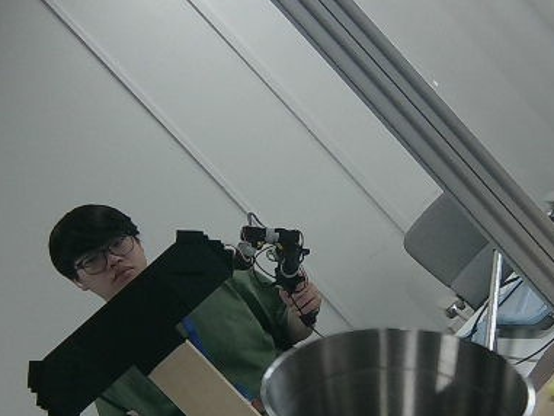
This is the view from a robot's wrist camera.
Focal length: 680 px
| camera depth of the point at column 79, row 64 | 2.68 m |
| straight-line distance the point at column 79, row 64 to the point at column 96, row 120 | 0.22 m |
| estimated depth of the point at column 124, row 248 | 1.63 m |
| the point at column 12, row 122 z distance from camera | 2.62 m |
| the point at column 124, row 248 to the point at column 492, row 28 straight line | 1.91 m |
